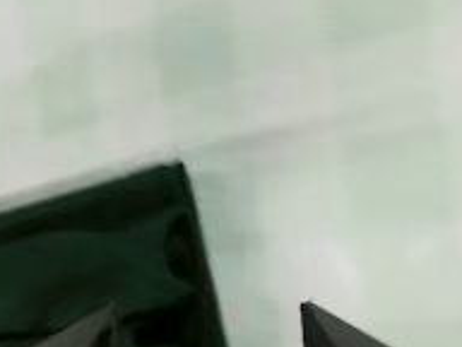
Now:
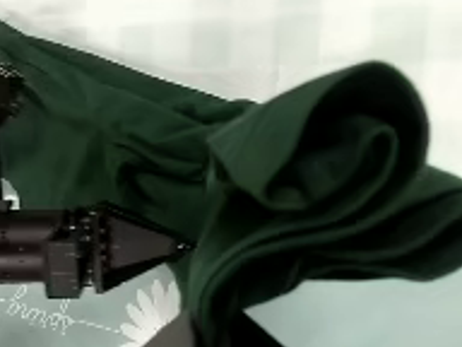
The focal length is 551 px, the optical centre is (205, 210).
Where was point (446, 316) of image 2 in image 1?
out of view
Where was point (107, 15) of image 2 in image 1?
out of view
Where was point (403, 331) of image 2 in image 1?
out of view
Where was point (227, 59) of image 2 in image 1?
out of view
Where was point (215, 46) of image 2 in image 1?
out of view
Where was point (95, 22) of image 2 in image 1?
out of view
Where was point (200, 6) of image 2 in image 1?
out of view
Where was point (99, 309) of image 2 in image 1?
out of view
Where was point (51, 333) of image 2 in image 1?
out of view
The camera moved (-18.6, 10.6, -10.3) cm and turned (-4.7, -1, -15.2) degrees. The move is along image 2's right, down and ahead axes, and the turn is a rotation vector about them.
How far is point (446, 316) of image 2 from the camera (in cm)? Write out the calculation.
In image 1: out of view, so can't triangulate
Depth ≈ 39.4 cm
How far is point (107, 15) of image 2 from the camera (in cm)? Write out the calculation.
In image 1: out of view, so can't triangulate
Depth ≈ 51.9 cm
